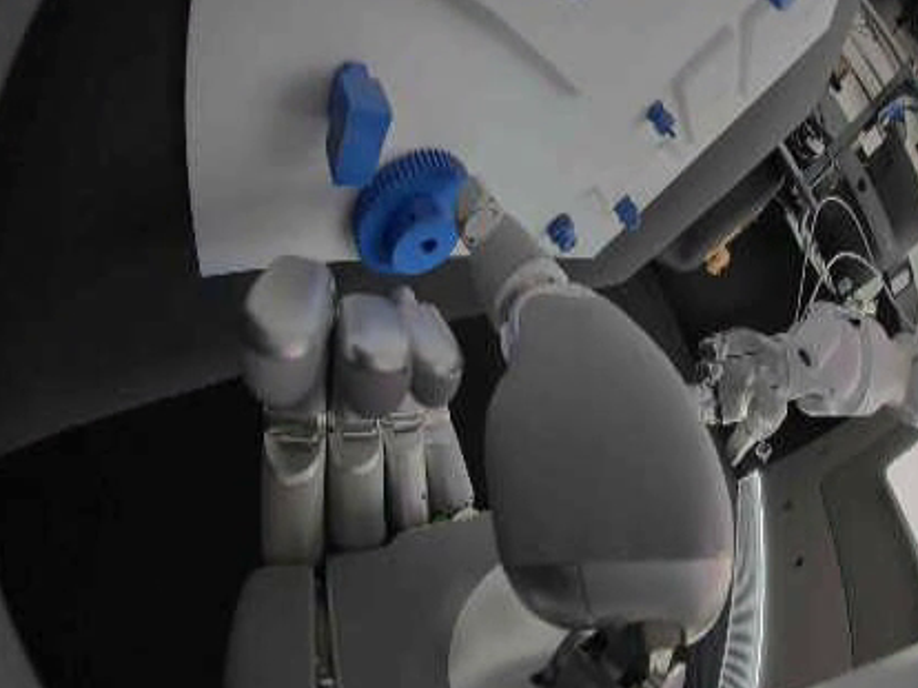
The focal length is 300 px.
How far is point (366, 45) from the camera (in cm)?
6.7
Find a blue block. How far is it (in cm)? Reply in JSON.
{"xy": [355, 118], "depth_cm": 6.2}
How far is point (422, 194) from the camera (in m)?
0.118
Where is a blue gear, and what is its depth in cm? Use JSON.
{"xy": [409, 211], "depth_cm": 11.7}
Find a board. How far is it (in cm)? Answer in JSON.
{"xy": [466, 12], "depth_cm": 7.2}
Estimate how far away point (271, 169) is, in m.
0.081
